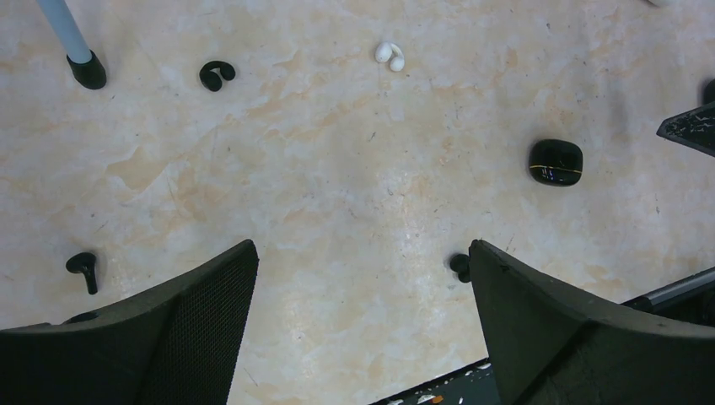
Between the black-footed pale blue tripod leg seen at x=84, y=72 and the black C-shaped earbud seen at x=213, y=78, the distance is 3.3 inches.
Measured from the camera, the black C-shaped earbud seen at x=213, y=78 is 11.1 inches away.
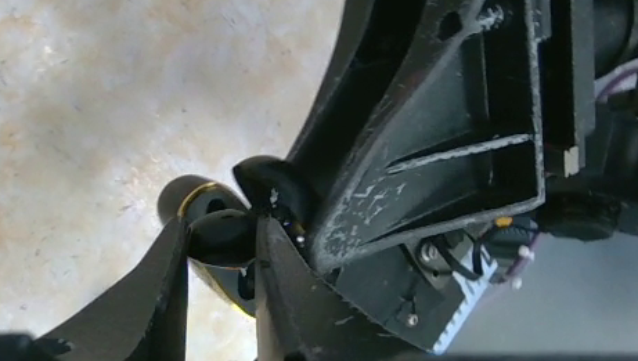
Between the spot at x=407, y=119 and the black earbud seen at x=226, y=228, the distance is 2.7 inches.
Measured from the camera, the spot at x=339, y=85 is 8.2 inches away.
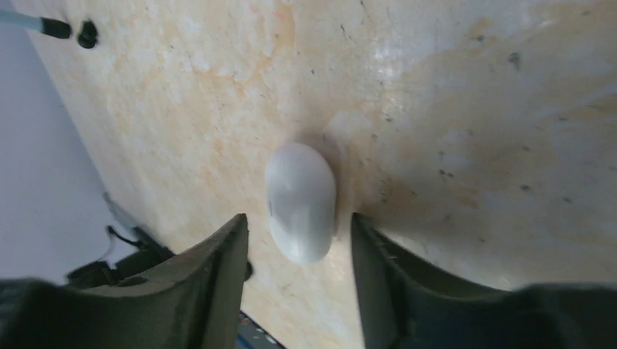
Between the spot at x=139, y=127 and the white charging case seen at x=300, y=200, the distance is 10.7 inches.
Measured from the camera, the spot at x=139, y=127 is 13.1 inches away.
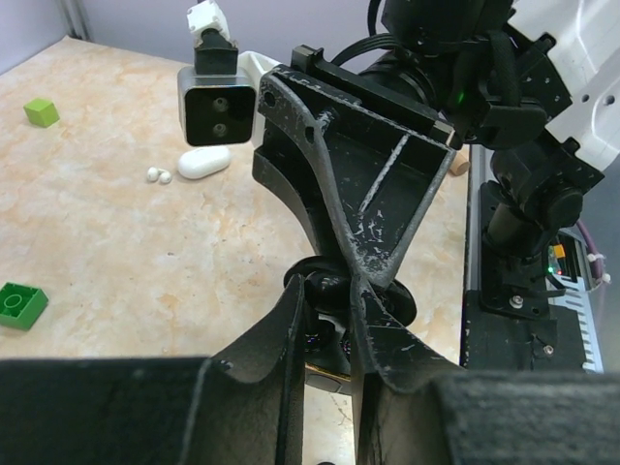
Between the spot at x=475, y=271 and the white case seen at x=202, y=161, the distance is 13.5 inches.
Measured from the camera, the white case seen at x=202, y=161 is 20.3 inches away.
